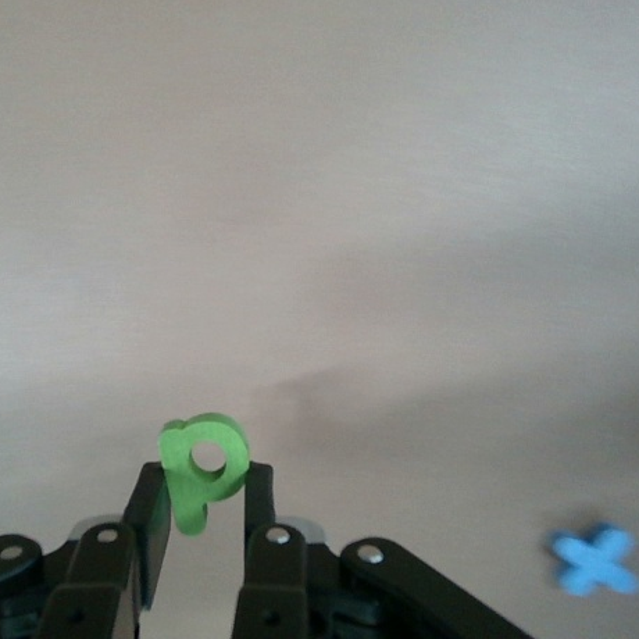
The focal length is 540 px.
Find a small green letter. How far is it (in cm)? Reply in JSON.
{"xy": [196, 486], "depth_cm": 14.9}
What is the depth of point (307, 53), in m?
0.207
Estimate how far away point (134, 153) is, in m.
0.214
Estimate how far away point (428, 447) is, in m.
0.209
